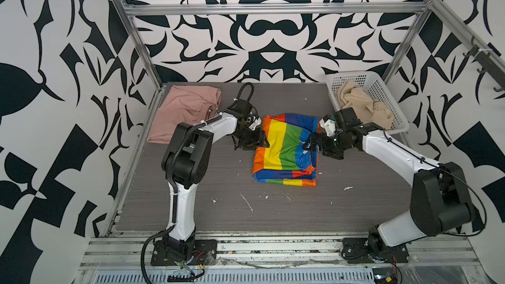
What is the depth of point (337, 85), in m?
1.18
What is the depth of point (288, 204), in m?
0.86
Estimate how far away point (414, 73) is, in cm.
105.9
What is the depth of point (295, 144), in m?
0.96
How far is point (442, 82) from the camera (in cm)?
88.9
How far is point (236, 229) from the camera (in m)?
0.80
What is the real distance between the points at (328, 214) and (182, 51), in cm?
94.2
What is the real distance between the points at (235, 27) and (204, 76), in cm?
34.3
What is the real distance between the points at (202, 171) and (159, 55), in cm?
78.8
